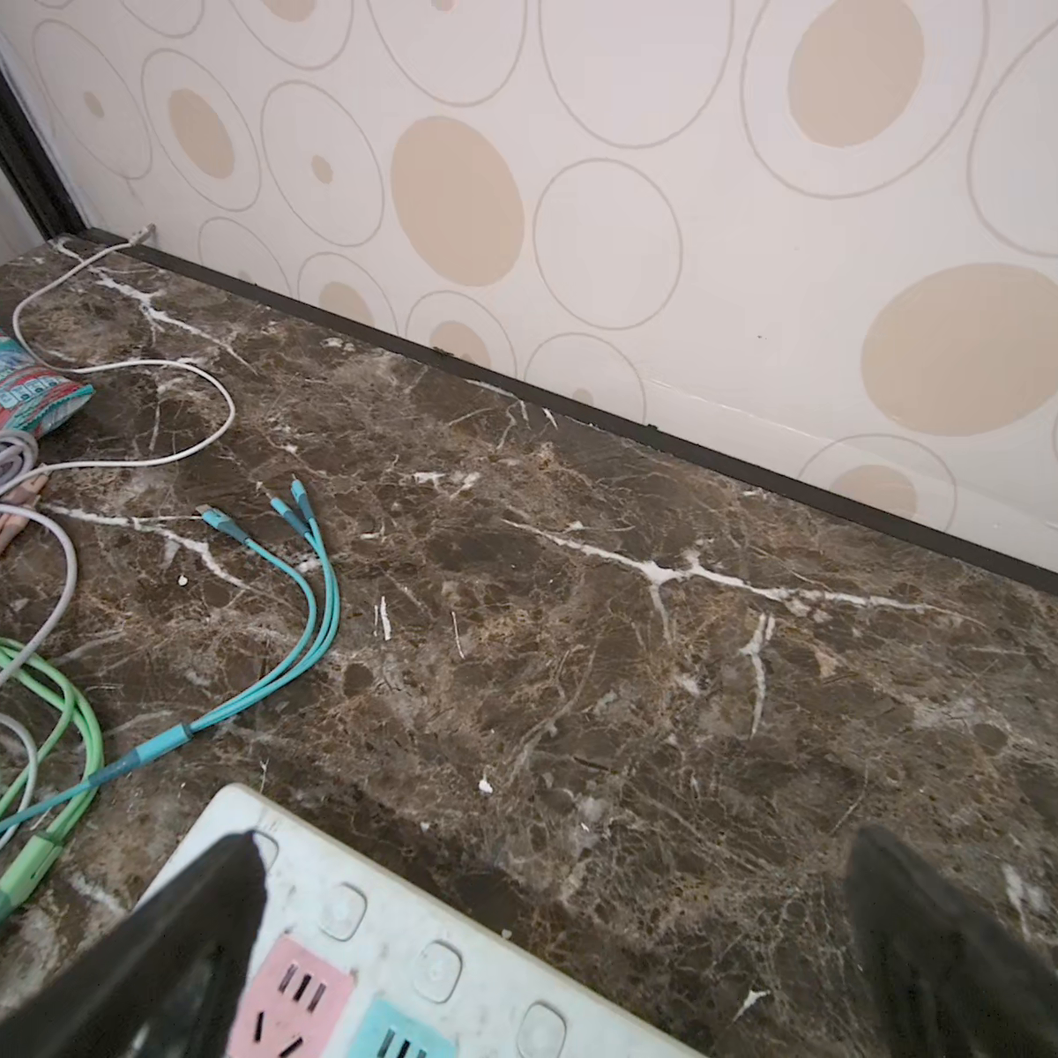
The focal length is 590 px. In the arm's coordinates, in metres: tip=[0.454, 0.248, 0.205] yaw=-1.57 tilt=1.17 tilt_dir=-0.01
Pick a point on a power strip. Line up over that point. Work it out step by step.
Power strip: at (376, 975)
Going straight down, the gripper lands at: (533, 970)
Gap right in the picture: about -0.057 m
Gap up in the picture: about -0.001 m
Picture right, in the arm's axes = (cos(yaw), sin(yaw)) = (cos(-1.57), sin(-1.57)) = (0.001, -1.000)
Picture up, in the arm's axes = (-sin(yaw), cos(yaw)) = (1.000, 0.001)
Move = gap right * picture right + gap up * picture up = -0.057 * (0.001, -1.000) + (-0.001) * (1.000, 0.001) = (-0.001, 0.057) m
New position = tip + move = (0.454, 0.248) + (-0.001, 0.057) = (0.453, 0.305) m
Distance to move = sqrt((-0.001)^2 + 0.057^2) = 0.057 m
Lined up before moving (within 0.02 m)? 0.057 >= 0.02, so no
